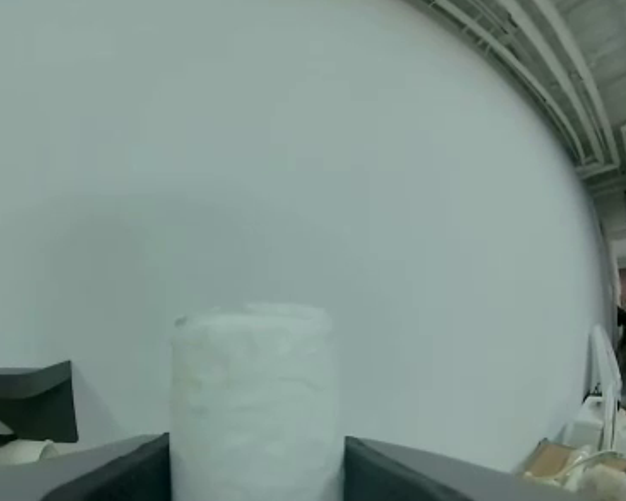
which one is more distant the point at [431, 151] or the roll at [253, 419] point at [431, 151]
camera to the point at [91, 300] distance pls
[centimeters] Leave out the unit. 21.7
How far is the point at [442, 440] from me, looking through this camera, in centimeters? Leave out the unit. 39.8
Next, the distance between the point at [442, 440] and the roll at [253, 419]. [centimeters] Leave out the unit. 51.9
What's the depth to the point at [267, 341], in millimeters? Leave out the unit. 87
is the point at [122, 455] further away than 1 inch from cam yep
